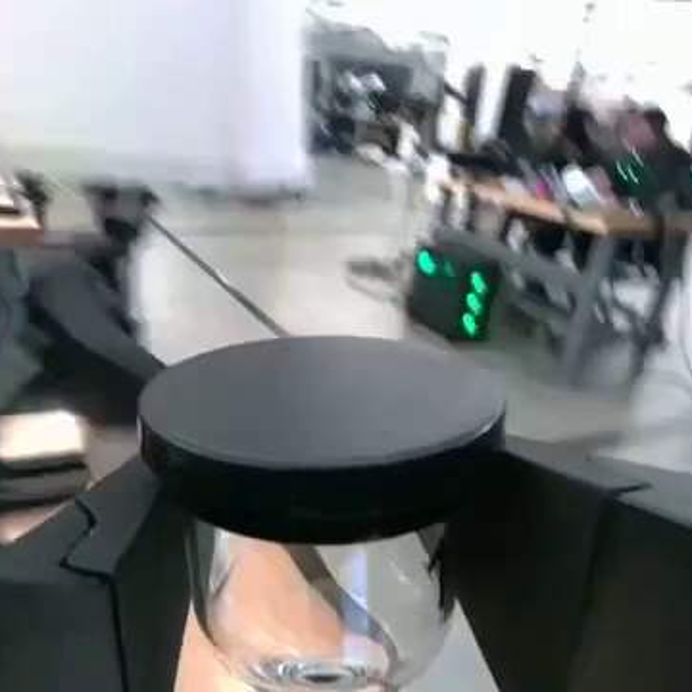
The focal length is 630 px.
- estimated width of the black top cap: 4.5 cm
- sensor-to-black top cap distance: 7.6 cm
